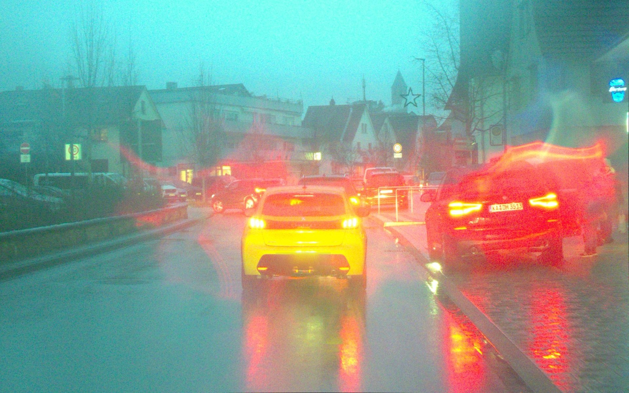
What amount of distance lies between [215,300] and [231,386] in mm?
5817

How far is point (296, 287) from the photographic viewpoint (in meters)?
14.5

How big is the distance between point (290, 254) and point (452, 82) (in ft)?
27.9

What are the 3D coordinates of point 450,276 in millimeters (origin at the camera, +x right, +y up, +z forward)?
(2125, -1278, 17243)

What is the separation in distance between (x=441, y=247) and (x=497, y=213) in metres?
3.89

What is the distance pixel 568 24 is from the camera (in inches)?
1397

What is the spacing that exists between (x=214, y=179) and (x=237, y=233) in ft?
162

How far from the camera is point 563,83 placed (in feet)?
114

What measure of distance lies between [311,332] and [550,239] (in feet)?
14.9

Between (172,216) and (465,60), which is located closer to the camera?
(465,60)

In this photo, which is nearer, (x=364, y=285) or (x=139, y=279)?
(x=364, y=285)

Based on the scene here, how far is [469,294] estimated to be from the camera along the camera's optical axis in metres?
14.7

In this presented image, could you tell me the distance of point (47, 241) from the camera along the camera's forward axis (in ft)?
69.4

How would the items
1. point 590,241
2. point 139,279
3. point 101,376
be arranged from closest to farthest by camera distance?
point 101,376 → point 139,279 → point 590,241

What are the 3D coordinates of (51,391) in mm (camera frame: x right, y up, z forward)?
(-1842, -1399, 7929)

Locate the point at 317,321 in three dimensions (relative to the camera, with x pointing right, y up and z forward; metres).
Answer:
(0.07, -1.65, 14.51)

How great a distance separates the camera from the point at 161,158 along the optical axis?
47.1m

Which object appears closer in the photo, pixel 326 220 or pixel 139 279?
pixel 326 220

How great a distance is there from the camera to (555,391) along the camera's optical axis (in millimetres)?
8007

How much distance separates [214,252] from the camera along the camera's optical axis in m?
14.6

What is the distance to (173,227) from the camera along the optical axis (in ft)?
110

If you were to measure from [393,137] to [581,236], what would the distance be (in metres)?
60.7

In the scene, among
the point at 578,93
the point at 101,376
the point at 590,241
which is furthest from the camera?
the point at 578,93
